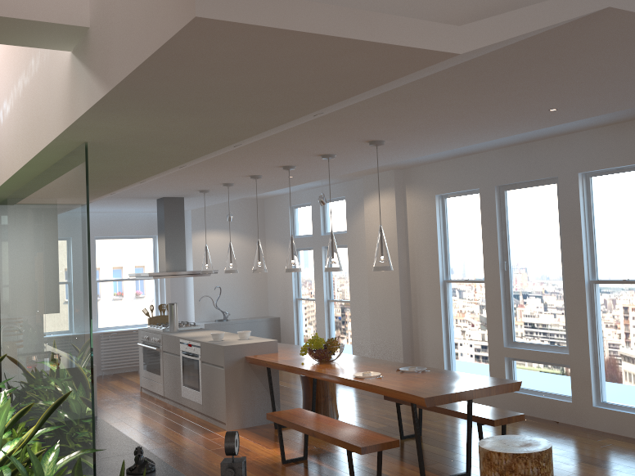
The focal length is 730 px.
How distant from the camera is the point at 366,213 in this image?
9434mm

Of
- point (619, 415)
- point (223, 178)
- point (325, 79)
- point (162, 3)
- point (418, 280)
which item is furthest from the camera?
point (418, 280)

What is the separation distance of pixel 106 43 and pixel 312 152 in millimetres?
3457

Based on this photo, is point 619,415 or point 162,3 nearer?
point 162,3

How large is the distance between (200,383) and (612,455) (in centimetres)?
412

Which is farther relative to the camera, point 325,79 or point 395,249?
point 395,249

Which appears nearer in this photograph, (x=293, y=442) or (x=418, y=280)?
(x=293, y=442)

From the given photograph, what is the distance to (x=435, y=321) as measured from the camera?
27.7 feet

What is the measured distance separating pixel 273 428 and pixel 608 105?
4.46 metres

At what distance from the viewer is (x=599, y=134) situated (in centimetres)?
641

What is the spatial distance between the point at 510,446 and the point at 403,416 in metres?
2.89

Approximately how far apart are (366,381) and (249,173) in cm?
264

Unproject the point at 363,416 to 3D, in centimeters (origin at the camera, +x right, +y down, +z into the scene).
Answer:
(48, 185, 755)

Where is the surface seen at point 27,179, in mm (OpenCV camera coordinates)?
(-1953, -395, 4916)

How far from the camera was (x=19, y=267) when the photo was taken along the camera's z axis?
548cm

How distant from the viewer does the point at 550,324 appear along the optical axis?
706 centimetres

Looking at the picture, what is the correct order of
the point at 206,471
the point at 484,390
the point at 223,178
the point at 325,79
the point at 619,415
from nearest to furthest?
the point at 325,79 → the point at 484,390 → the point at 206,471 → the point at 619,415 → the point at 223,178

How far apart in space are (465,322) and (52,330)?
16.4 feet

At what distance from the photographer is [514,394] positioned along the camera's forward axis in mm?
7405

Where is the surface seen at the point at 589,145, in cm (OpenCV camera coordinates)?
(246, -84, 650)

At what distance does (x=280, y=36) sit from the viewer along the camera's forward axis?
6.60 ft

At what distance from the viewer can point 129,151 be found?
12.9 ft

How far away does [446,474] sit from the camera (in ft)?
17.8
